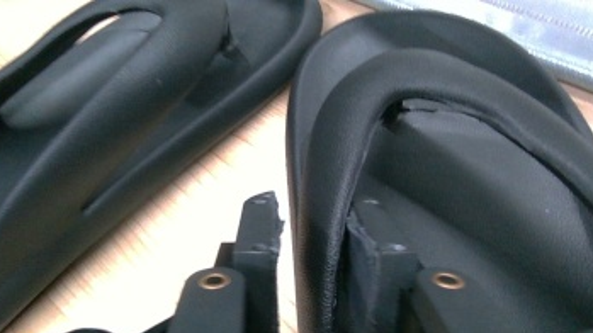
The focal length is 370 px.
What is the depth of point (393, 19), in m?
0.173
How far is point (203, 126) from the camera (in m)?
0.167
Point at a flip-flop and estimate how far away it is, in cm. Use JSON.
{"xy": [79, 131], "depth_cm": 13.4}
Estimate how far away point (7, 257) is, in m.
0.142
